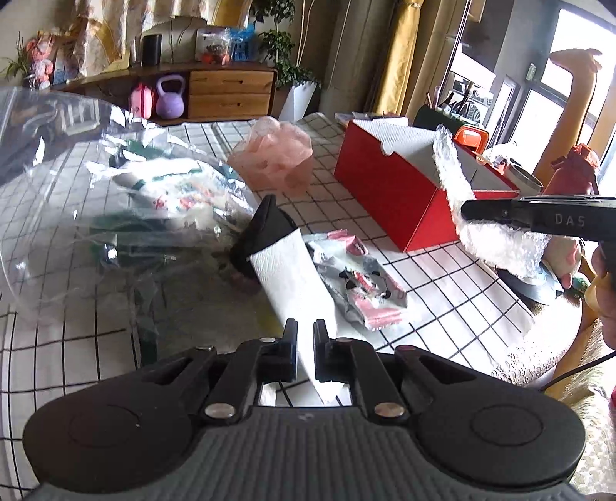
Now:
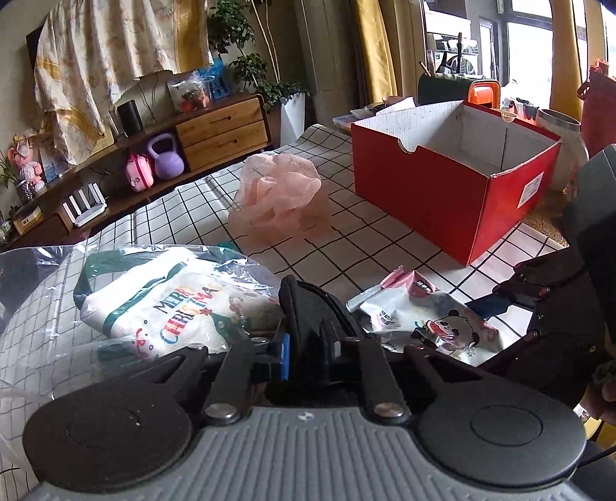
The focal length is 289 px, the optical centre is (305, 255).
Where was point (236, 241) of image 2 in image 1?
hidden
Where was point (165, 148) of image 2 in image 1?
[173, 88]
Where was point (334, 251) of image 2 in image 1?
[304, 209]
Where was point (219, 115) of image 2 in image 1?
[233, 76]
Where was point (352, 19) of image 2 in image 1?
[387, 35]
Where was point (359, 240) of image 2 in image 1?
[326, 208]
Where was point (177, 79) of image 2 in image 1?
[208, 29]
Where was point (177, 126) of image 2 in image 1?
[192, 72]
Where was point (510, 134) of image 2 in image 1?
[478, 174]
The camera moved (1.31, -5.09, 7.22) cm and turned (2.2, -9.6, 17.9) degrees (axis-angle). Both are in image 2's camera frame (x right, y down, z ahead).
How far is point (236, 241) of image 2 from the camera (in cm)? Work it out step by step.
In image 1: hidden, so can't triangulate
Estimated depth ≈ 36.3 cm
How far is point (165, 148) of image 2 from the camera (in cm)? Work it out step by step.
In image 1: (173, 88)
Lens distortion: too large to triangulate
Estimated depth ≈ 137.3 cm
